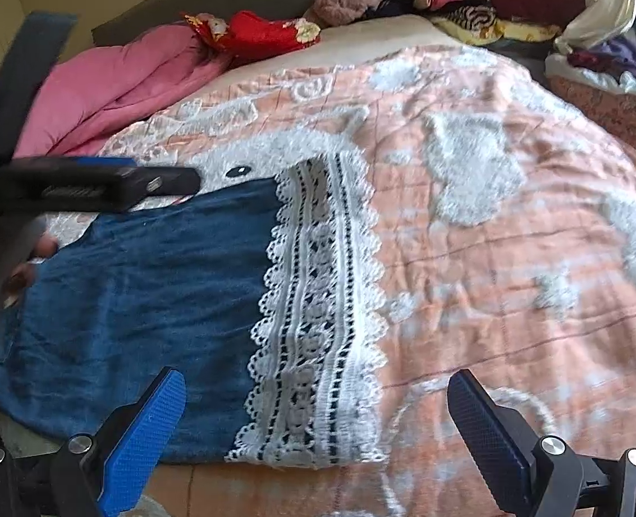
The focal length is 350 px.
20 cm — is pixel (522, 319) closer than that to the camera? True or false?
true
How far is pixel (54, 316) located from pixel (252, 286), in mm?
213
